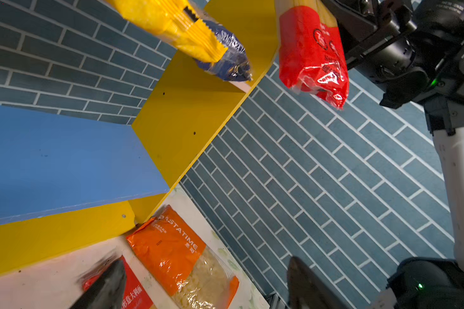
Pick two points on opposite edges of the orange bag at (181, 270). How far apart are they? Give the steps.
Real size ≈ 14.2 cm
Opposite edges: (163, 287), (207, 247)
Size in the image = √((207 − 163)² + (287 − 247)²) = 59 px
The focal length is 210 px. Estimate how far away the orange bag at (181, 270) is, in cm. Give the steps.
Distance from the camera = focal length × real size / size in the image = 210 × 14.2 / 59 = 50.5 cm
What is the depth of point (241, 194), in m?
0.736
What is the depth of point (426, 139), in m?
0.511
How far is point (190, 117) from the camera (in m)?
0.457
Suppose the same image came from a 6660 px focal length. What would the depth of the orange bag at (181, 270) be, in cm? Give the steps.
Distance from the camera = focal length × real size / size in the image = 6660 × 14.2 / 59 = 1602.9 cm
